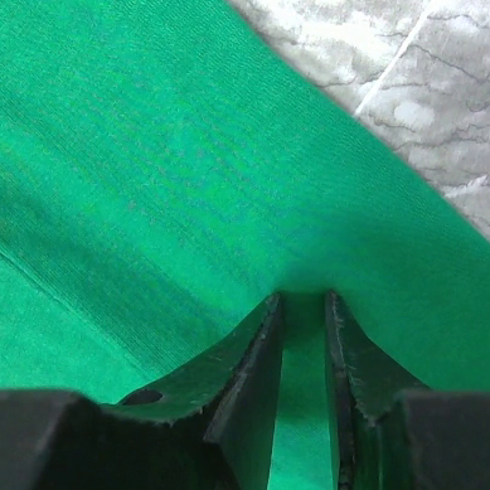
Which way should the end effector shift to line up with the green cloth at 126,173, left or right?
left
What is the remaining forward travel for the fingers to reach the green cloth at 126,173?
0.020 m
